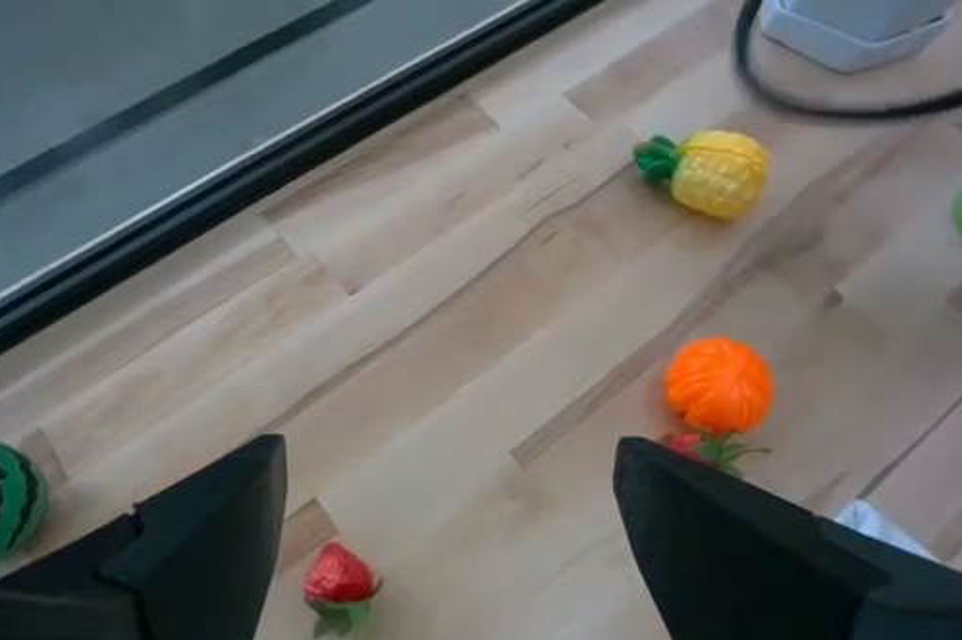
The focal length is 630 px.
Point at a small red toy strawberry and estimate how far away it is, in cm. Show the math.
Location: (342, 581)
Edges: (305, 577), (369, 616)
Size in the image = sqrt((369 - 305)^2 + (616 - 577)^2) = 75 px
True size ≈ 3.7 cm
Distance = focal length * true size / size in the image = 630 * 3.7 / 75 = 31.1 cm
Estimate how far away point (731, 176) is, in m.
0.364
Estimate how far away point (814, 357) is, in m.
0.356
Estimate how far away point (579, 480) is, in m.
0.329
